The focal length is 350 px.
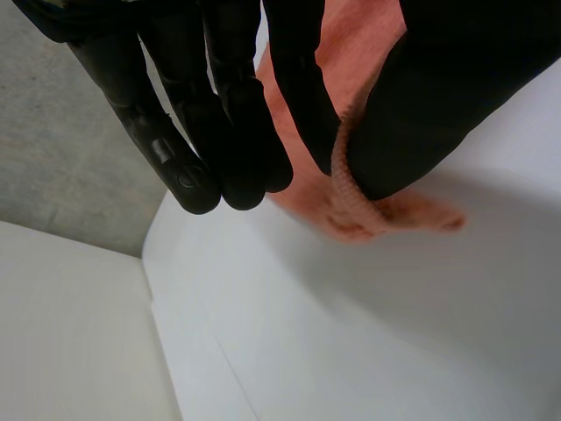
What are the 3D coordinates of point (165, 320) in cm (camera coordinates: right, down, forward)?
(-12.9, 11.9, 38.0)

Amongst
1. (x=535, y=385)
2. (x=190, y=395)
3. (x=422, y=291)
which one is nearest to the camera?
(x=535, y=385)

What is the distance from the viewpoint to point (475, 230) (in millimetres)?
141

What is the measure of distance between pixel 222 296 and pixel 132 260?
0.997 ft

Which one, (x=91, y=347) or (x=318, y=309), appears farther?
(x=91, y=347)

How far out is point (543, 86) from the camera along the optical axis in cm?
13.4

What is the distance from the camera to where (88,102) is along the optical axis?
0.481 m

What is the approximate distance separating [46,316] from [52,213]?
0.743ft

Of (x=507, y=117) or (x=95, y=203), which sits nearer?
(x=507, y=117)

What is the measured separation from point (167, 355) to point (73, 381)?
0.290 feet

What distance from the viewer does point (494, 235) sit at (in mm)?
134

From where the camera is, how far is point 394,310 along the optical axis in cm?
16.0

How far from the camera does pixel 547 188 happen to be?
4.88 inches

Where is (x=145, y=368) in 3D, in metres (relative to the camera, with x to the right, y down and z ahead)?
(-0.127, 0.146, 0.321)

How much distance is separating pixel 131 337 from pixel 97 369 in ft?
0.199

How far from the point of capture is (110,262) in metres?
0.497

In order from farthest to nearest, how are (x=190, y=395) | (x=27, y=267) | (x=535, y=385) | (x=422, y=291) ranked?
(x=27, y=267)
(x=190, y=395)
(x=422, y=291)
(x=535, y=385)

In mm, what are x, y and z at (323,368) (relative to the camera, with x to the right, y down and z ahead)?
(22, 82, 182)

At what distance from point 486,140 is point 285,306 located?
0.147 metres

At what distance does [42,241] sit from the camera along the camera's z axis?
461mm

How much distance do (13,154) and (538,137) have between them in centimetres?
56.5

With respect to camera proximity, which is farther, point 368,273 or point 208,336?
point 208,336

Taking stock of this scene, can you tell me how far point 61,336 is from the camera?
0.313 metres
